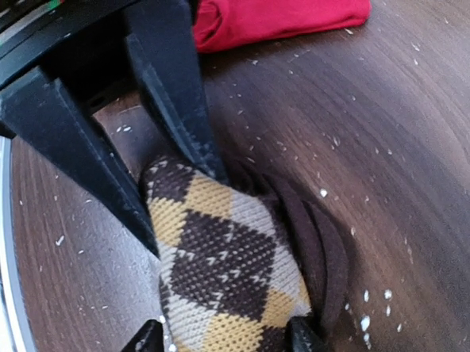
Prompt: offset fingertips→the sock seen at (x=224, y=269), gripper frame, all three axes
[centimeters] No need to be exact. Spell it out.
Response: left by zero centimetres, up by four centimetres and back by one centimetre

